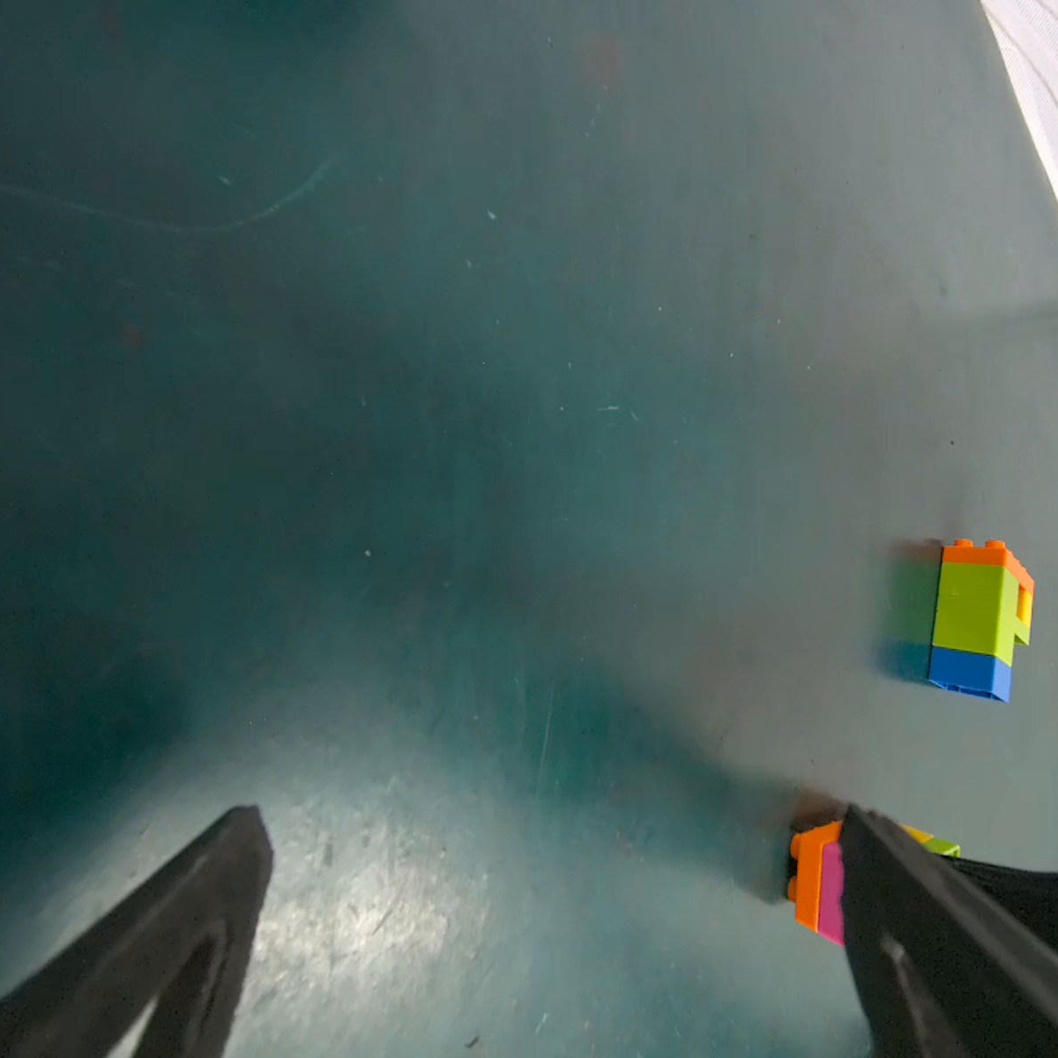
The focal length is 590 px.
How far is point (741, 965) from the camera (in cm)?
21.7
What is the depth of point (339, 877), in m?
0.12
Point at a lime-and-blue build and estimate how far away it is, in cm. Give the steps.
Location: (982, 622)
Edge pixels: (973, 695), (992, 541)
Span in the image = sqrt((992 - 973)**2 + (695 - 541)**2) = 155 px
Real span ~ 8.0 cm
Distance from the camera = focal length * real span / span in the image = 590 * 8.0 / 155 = 30.5 cm
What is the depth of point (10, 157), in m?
0.09
